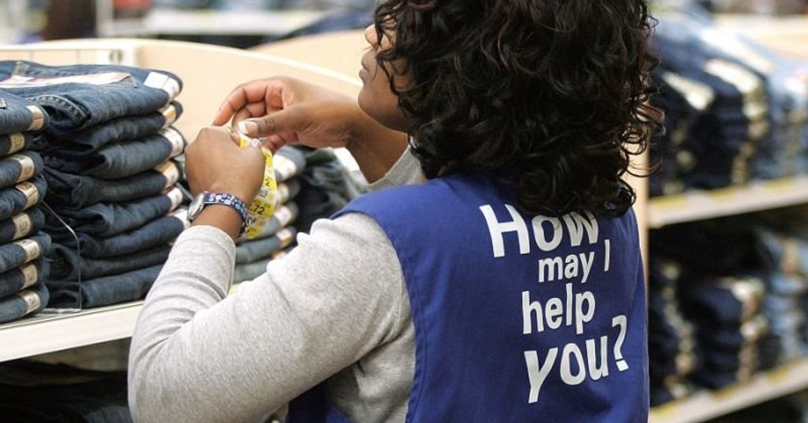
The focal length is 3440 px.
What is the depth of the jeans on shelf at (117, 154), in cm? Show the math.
Opposite edges: (49, 167), (182, 135)
Real size ≈ 16.5 cm
Size in the image = √((182 - 49)² + (167 - 135)²) = 137 px
Depth = focal length × real size / size in the image = 3440 × 16.5 / 137 = 414.3 cm
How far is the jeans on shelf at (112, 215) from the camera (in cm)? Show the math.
Opposite edges: (63, 220), (183, 197)
Real size ≈ 14.6 cm
Size in the image = √((183 - 63)² + (220 - 197)²) = 122 px
Depth = focal length × real size / size in the image = 3440 × 14.6 / 122 = 411.7 cm
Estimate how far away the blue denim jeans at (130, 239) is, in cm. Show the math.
Opposite edges: (80, 249), (184, 225)
Real size ≈ 13.0 cm
Size in the image = √((184 - 80)² + (249 - 225)²) = 107 px
Depth = focal length × real size / size in the image = 3440 × 13.0 / 107 = 417.9 cm
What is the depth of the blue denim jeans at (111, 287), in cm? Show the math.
Opposite edges: (49, 297), (154, 281)
Real size ≈ 12.8 cm
Size in the image = √((154 - 49)² + (297 - 281)²) = 106 px
Depth = focal length × real size / size in the image = 3440 × 12.8 / 106 = 415.4 cm
